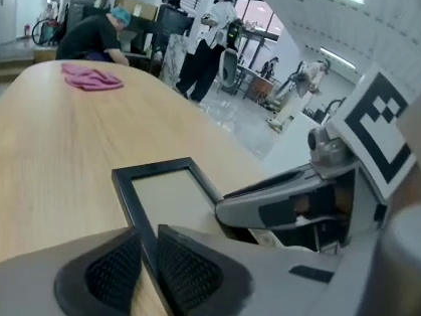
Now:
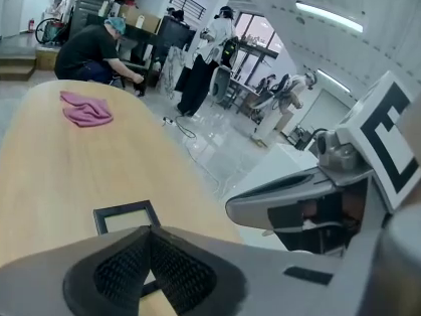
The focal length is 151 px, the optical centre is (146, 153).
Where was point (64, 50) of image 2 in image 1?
[63, 42]
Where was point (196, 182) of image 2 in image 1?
[234, 144]
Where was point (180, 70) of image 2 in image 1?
[183, 57]
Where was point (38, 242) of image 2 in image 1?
[22, 223]
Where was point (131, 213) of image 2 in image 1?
[167, 175]
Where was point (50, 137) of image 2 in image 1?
[50, 100]
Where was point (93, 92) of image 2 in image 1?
[98, 67]
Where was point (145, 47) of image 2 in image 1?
[144, 37]
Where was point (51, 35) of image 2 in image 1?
[48, 36]
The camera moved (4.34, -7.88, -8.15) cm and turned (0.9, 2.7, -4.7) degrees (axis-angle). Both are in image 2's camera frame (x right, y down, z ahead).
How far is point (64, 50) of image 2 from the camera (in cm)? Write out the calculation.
Match in image 1: (63, 42)
Lens distortion: too large to triangulate
Depth ~ 110.3 cm
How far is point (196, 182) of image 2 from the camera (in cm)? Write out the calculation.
Match in image 1: (234, 144)
Lens distortion: too large to triangulate
Depth ~ 39.8 cm
